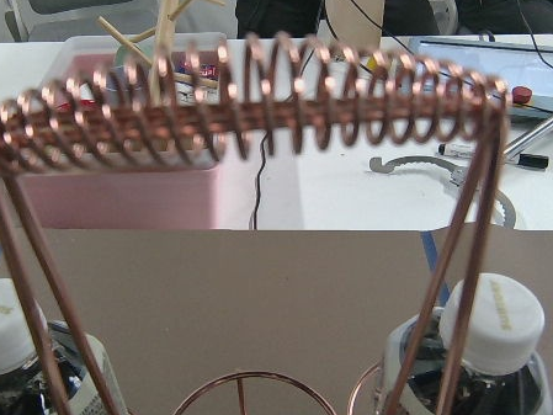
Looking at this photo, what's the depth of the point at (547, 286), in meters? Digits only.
0.489

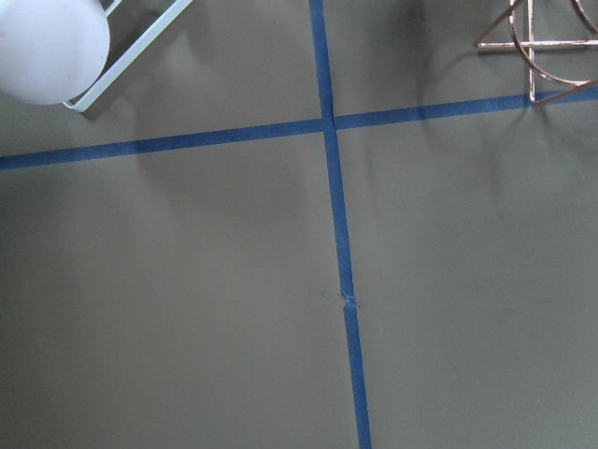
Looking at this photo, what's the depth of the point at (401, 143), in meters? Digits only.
0.327

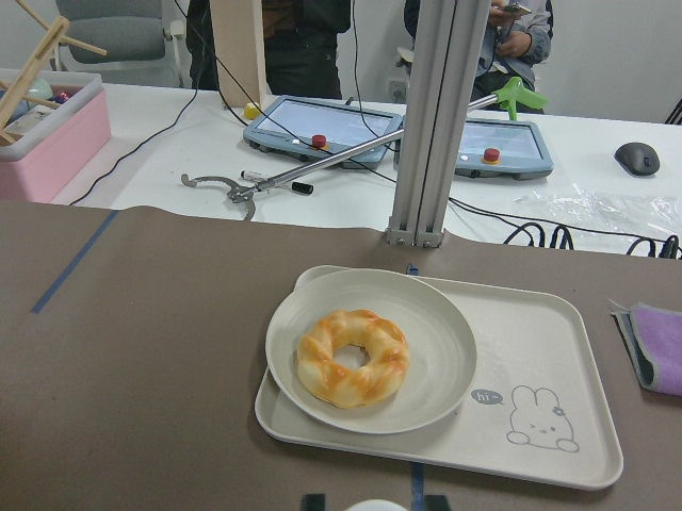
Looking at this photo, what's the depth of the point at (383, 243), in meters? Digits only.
0.630

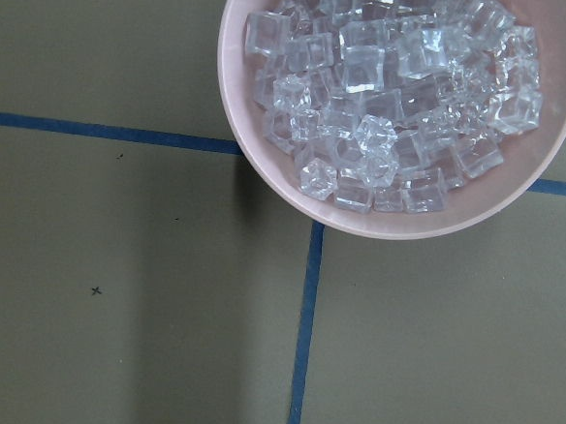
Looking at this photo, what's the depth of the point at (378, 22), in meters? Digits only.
0.280

